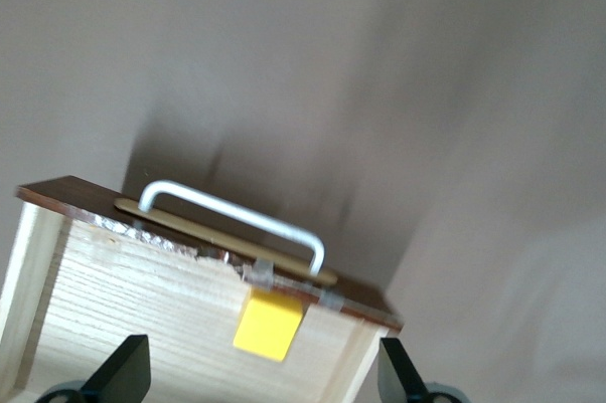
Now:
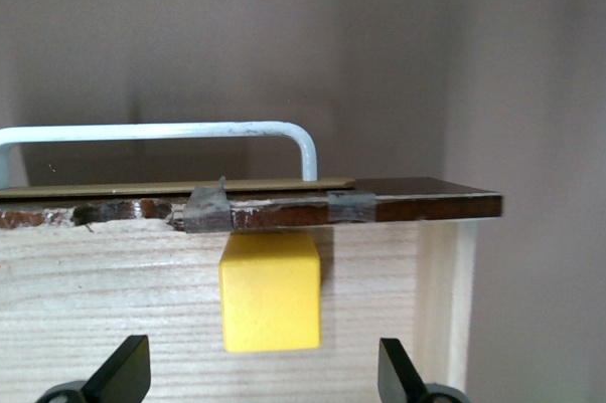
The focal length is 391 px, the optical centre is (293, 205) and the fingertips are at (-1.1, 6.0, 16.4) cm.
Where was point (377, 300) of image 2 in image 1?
[321, 344]
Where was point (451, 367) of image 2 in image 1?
[346, 397]
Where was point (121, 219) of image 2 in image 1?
[213, 259]
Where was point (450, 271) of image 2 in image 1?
[366, 347]
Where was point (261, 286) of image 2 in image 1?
[266, 319]
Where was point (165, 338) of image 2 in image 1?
[190, 319]
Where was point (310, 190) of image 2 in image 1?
[313, 283]
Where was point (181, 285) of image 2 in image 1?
[214, 293]
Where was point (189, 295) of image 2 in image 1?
[216, 300]
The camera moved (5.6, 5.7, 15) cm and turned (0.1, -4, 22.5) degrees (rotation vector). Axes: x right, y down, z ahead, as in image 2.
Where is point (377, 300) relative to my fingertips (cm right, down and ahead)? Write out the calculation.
Same point in image 1: (321, 344)
Lens distortion: small
Corrected for the turn = (321, 344) rotated by (-0.1, 4, -22.5) degrees = (400, 320)
Parallax in x = 400 - 377 = 23 px
Pixels from centre = 400 - 293 = 107 px
Depth = (focal length · move right - pixels from centre · move ahead) / parallax = (391 · 5.6 - 107 · 15) / 23 = (2189.6 - 1605) / 23 = 584.6 / 23 = 25.4 cm
Right of the camera = (x - centre x) · depth / focal length = (377 - 293) · 25.4 / 391 = 5.5 cm
Down from the camera = (y - centre y) · depth / focal length = (300 - 205) · 25.4 / 391 = 6.2 cm
Offset = (right, down, depth) - fingertips = (5.5, 6.2, 25.4) - (-1.1, 6.0, 16.4) = (6.6, 0.2, 9.0) cm
Between the fingers? no
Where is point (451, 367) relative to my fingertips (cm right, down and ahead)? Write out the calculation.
Same point in image 1: (346, 397)
Lens distortion: small
Corrected for the turn = (346, 397) rotated by (-0.1, 4, -22.5) degrees = (445, 360)
Parallax in y = 360 - 367 = -7 px, too small to triangulate
Depth ≈ 21.1 cm
Right of the camera = (x - centre x) · depth / focal length = (451 - 293) · 21.1 / 391 = 8.5 cm
Down from the camera = (y - centre y) · depth / focal length = (367 - 205) · 21.1 / 391 = 8.7 cm
Offset = (right, down, depth) - fingertips = (8.5, 8.7, 21.1) - (-1.1, 6.0, 16.4) = (9.6, 2.7, 4.7) cm
Between the fingers? no
